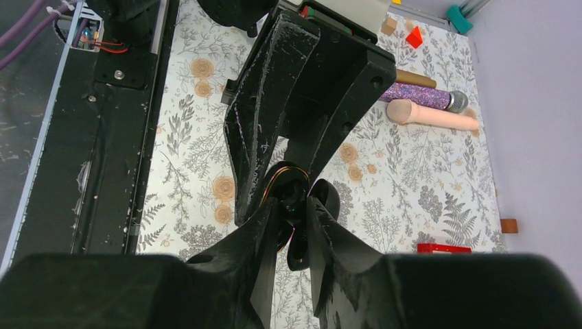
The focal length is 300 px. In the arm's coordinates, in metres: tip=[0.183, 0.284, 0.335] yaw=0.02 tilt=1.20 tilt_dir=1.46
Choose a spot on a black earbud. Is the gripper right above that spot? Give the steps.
Black earbud: at (296, 210)
Spot straight below the gripper: (288, 206)
Error right in the image ~ 0.005 m
Error up in the image ~ -0.002 m
Image right, in the arm's axes = (cos(yaw), sin(yaw)) = (cos(0.02), sin(0.02)) = (1.000, 0.020)
Image up, in the arm's axes = (-sin(yaw), cos(yaw)) = (-0.020, 1.000)
Move = error right * image right + error up * image up = 0.005 * (1.000, 0.020) + (-0.002) * (-0.020, 1.000) = (0.005, -0.002) m
Target = tip + move = (0.183, 0.284) + (0.005, -0.002) = (0.188, 0.282) m
Length of the move = sqrt(0.005**2 + (-0.002)**2) = 0.005 m
Lined up (within 0.02 m)? 0.005 < 0.02, so yes
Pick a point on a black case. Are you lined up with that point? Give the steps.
Black case: at (288, 175)
Spot straight below the gripper: (288, 206)
Error right in the image ~ 0.000 m
Error up in the image ~ 0.017 m
Image right, in the arm's axes = (cos(yaw), sin(yaw)) = (cos(0.02), sin(0.02)) = (1.000, 0.020)
Image up, in the arm's axes = (-sin(yaw), cos(yaw)) = (-0.020, 1.000)
Move = error right * image right + error up * image up = 0.000 * (1.000, 0.020) + 0.017 * (-0.020, 1.000) = (0.000, 0.017) m
Target = tip + move = (0.183, 0.284) + (0.000, 0.017) = (0.183, 0.301) m
Length of the move = sqrt(0.000**2 + 0.017**2) = 0.017 m
Lined up (within 0.02 m)? 0.017 < 0.02, so yes
